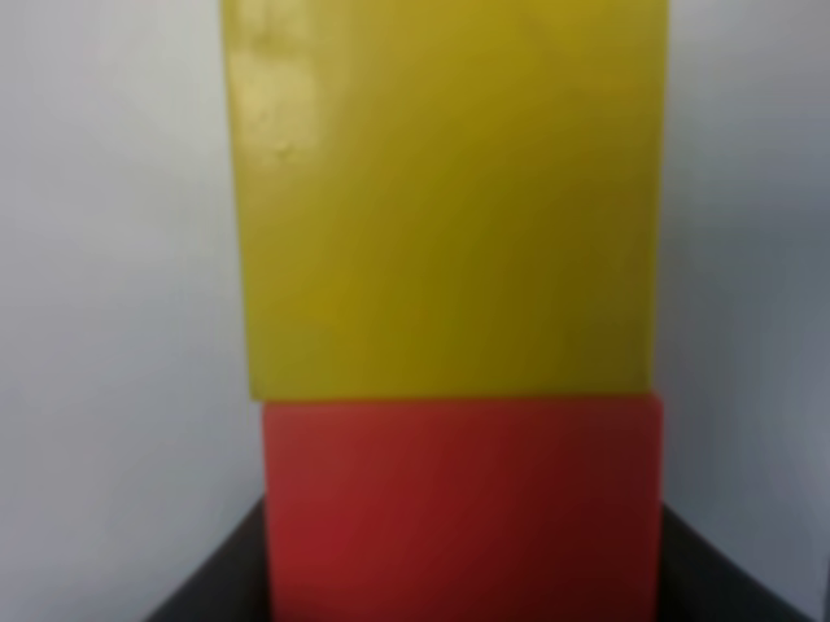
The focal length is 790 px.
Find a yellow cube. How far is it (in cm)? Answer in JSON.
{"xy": [446, 196], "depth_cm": 8.1}
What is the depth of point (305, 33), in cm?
7.8
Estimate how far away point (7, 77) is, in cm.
10.8
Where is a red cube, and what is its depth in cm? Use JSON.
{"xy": [461, 506], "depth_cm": 8.7}
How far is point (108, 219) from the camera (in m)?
0.11
